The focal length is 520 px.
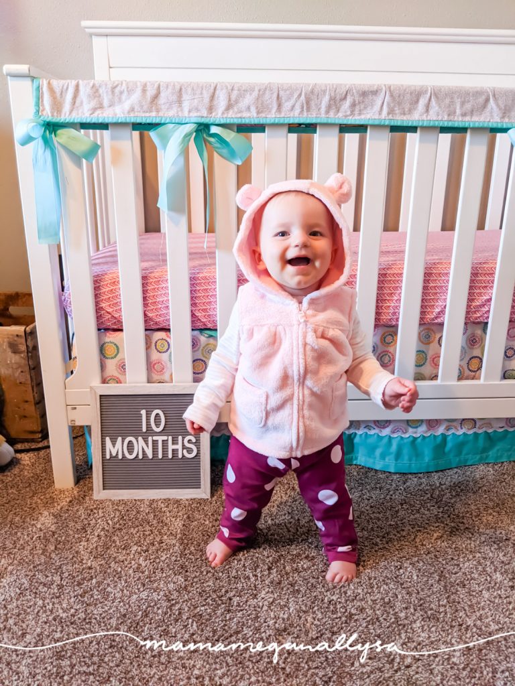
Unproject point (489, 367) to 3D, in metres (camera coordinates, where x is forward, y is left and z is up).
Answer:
(1.12, -0.51, -0.05)

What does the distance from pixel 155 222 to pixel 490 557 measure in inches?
56.5

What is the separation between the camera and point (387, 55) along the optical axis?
166 cm

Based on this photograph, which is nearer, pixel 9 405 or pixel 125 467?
pixel 125 467

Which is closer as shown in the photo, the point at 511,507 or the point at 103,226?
the point at 511,507

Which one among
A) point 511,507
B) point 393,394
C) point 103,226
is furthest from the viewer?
point 103,226

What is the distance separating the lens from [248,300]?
0.84m

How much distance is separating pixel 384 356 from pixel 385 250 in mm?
271

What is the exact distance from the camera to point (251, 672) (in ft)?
2.24

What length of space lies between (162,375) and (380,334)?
1.56ft

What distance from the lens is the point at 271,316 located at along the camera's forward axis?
823mm

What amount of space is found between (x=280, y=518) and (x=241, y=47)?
1426 millimetres

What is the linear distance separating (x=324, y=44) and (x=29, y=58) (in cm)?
93

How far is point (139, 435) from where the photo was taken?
1.08 metres

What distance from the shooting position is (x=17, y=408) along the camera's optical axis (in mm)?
1307

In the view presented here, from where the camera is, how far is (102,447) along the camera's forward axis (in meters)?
1.08

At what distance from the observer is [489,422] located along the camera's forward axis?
1.20m

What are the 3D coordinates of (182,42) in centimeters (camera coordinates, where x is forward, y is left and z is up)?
(162, 23, 94)

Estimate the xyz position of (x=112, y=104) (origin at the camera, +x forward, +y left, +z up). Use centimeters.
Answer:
(91, 25, 42)

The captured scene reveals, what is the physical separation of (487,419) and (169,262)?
31.7 inches

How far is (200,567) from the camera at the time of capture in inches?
34.5

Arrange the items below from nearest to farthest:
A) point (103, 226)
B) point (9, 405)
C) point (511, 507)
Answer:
point (511, 507) → point (9, 405) → point (103, 226)

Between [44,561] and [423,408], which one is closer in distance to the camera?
[44,561]
